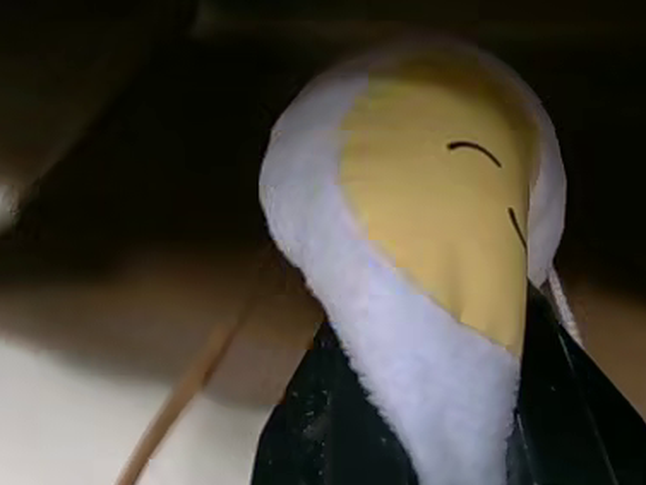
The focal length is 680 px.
[INFO] the surface at column 442, row 141 depth (from camera): 6.9cm
[INFO] nearer the camera, the surface at column 540, row 139 or the surface at column 461, row 208: the surface at column 461, row 208
[INFO] the egg toy near column 420, row 232 depth value: 6.1cm
[INFO] depth at the surface at column 460, row 280: 6.0cm
[INFO] camera depth of the surface at column 312, row 372: 6.7cm
[INFO] the surface at column 350, row 436 depth (from camera): 6.1cm
[INFO] the egg toy near column 420, row 232 to the surface at column 461, row 208 straight line: 0.6cm
[INFO] distance from camera to the surface at column 292, row 182: 7.3cm
